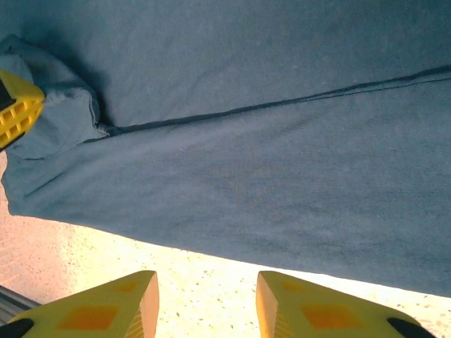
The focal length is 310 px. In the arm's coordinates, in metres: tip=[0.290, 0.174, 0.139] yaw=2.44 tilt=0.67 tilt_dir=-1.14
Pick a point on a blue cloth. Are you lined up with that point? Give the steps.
Blue cloth: at (335, 183)
Where the gripper would land if lowered straight down: (326, 191)
Gap right in the picture ≈ 0.004 m
Gap up in the picture ≈ 0.006 m
Picture right, in the arm's axes = (cos(yaw), sin(yaw)) = (cos(2.44), sin(2.44)) = (-0.764, 0.645)
Picture up, in the arm's axes = (-sin(yaw), cos(yaw)) = (-0.645, -0.764)
Move = gap right × picture right + gap up × picture up = 0.004 × (-0.764, 0.645) + 0.006 × (-0.645, -0.764) = (-0.007, -0.002) m
Target = tip + move = (0.290, 0.174) + (-0.007, -0.002) = (0.283, 0.172) m
Distance to move = √((-0.007)² + (-0.002)²) = 0.007 m
Lined up (within 0.02 m)? 0.007 < 0.02, so yes
